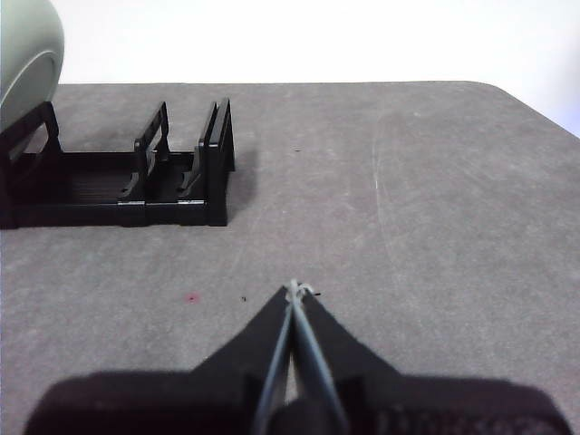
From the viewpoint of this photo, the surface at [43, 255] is 0.320 m away.
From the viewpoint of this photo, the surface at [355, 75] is 0.712 m away.
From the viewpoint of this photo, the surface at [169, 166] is 0.428 m away.
